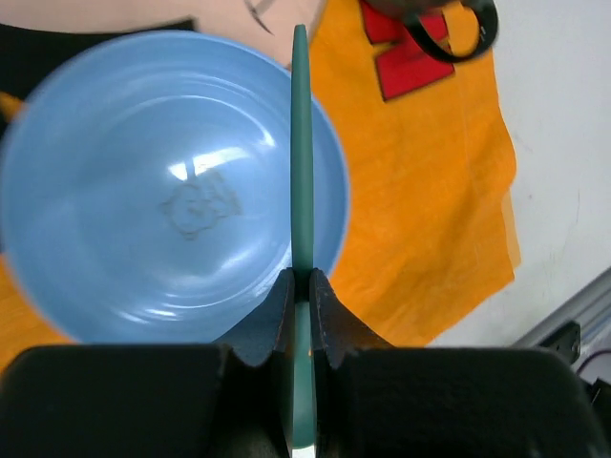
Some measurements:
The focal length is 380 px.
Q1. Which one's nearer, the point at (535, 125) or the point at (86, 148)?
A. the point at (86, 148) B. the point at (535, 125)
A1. A.

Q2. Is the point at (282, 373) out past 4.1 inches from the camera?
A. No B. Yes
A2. A.

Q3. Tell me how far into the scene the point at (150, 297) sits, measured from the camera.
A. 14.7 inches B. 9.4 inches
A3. B.

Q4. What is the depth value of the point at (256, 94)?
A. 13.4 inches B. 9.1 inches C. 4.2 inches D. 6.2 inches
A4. B.

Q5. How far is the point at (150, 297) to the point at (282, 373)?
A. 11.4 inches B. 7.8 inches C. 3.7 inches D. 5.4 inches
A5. B.

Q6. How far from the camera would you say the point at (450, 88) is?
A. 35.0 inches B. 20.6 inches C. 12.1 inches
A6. C.

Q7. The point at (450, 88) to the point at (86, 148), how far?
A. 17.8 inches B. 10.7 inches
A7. B.

